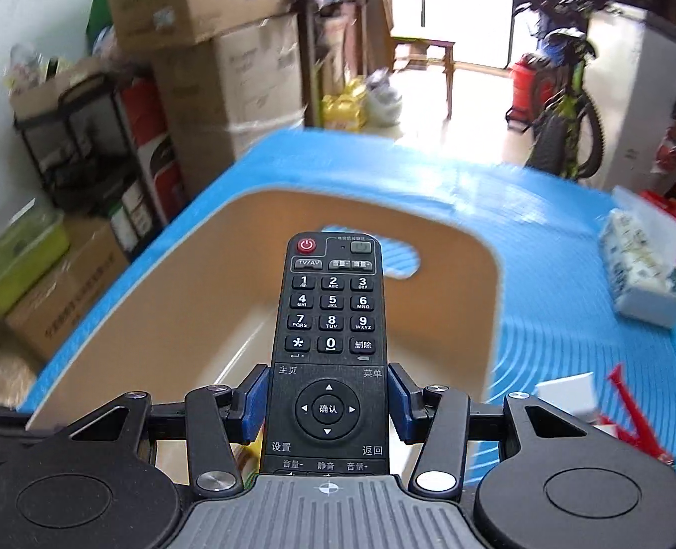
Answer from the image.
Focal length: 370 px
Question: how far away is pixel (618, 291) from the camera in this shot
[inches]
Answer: about 12.2 in

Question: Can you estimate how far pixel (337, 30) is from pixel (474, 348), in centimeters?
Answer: about 152.7 cm

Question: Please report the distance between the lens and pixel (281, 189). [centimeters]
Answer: about 26.9 cm

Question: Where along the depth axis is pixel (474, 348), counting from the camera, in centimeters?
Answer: about 22.2 cm

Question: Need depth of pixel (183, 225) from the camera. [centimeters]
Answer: about 44.1 cm

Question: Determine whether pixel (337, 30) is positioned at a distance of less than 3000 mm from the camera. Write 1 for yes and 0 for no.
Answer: 1

